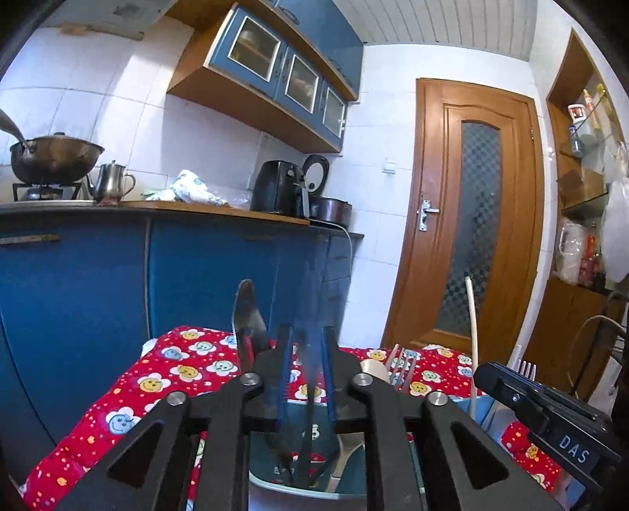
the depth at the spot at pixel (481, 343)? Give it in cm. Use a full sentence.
Looking through the camera, the spot at pixel (481, 343) is about 112.8 cm away.
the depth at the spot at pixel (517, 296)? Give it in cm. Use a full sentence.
Looking through the camera, the spot at pixel (517, 296) is about 100.5 cm away.
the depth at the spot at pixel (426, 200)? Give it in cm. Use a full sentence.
Looking through the camera, the spot at pixel (426, 200) is about 124.0 cm away.
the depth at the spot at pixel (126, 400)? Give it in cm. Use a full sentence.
Looking through the camera, the spot at pixel (126, 400) is about 17.2 cm away.
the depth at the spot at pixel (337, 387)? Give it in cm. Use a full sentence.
Looking through the camera, the spot at pixel (337, 387) is about 7.7 cm away.
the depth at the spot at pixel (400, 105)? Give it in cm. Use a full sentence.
Looking through the camera, the spot at pixel (400, 105) is about 125.8 cm away.
